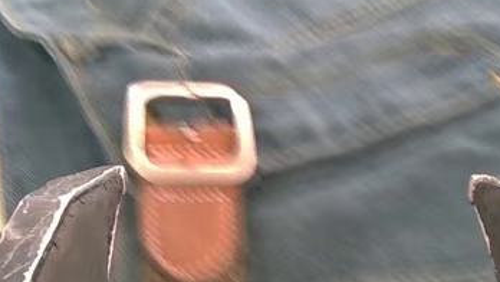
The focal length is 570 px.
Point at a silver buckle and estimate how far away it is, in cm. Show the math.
Position in the image: (233, 173)
Endpoints: (124, 133), (253, 133)
Apparent size = 253 − 124 = 129 px
True size ≈ 4.7 cm
Distance = focal length × true size ÷ apparent size = 570 × 4.7 ÷ 129 = 20.8 cm
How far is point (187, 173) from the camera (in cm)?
19.4
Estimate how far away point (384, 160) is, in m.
0.214
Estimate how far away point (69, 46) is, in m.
0.251
